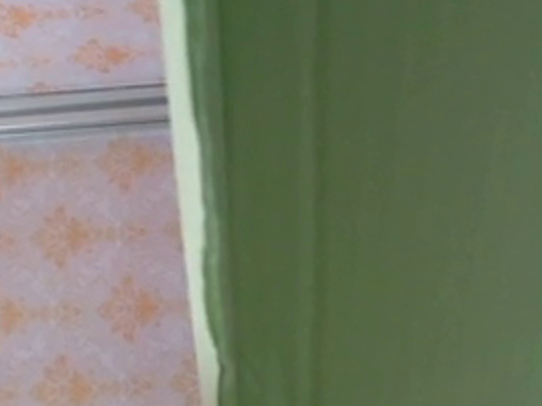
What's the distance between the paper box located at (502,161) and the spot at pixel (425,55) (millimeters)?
I'd say 20 mm.
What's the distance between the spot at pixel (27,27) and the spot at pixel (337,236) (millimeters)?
I'd say 593 mm.
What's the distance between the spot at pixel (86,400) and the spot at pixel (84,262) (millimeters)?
I'd say 125 mm.
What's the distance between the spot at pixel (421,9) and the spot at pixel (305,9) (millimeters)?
I'd say 14 mm.
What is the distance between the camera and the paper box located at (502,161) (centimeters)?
Its depth is about 10.5 cm.
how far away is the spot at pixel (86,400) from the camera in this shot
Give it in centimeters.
I'd say 68.6 cm.
